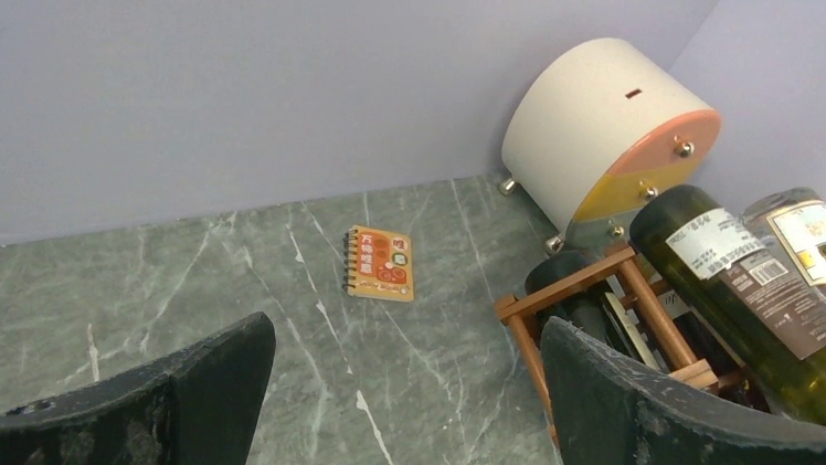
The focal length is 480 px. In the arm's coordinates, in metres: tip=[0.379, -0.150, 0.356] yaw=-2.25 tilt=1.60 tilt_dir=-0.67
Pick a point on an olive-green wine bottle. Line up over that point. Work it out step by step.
Olive-green wine bottle: pixel (814, 363)
Where the gripper would land: below the image
Offset right in the image ~ 0.307 m
Offset up in the image ~ 0.080 m
Image right, in the arm's axes = (cos(yaw), sin(yaw)) = (cos(-2.25), sin(-2.25)) = (-0.628, -0.778)
Image up, in the arm's axes = (-sin(yaw), cos(yaw)) = (0.778, -0.628)
Move = offset right * image right + offset up * image up = 0.307 * (-0.628, -0.778) + 0.080 * (0.778, -0.628) = (-0.131, -0.289) m
Target = tip + move = (0.379, -0.150) + (-0.131, -0.289) = (0.248, -0.439) m
Length of the move = sqrt((-0.131)**2 + (-0.289)**2) = 0.317 m
Already lined up (within 0.02 m)? 0.317 >= 0.02, so no
